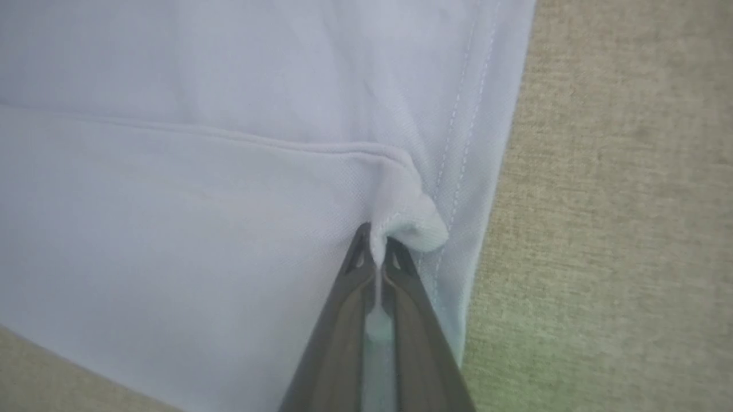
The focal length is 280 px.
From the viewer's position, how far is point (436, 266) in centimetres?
9.3

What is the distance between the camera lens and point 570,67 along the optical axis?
0.088 metres

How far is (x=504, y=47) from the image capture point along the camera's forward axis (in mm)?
91

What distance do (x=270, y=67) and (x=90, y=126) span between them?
0.295ft

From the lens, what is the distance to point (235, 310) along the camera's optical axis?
0.343 ft

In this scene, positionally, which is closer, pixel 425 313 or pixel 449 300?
pixel 425 313

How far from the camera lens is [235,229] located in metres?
0.106

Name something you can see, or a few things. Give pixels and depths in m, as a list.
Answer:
- double stitching (458, 132): 0.093 m

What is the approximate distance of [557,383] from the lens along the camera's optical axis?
3.36 inches

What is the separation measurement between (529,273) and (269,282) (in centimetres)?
8.8

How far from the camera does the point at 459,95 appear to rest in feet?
0.307

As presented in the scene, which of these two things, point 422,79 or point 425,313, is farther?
point 422,79

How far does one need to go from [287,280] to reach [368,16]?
9.9 cm

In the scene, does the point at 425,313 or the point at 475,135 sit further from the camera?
the point at 475,135

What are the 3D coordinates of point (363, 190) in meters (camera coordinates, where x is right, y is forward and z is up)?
(-0.001, 0.097, 0.005)

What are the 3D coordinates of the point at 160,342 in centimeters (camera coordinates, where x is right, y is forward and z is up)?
(-8.3, 11.0, -5.5)

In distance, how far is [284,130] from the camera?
104 millimetres

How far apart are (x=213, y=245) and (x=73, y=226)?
72 millimetres
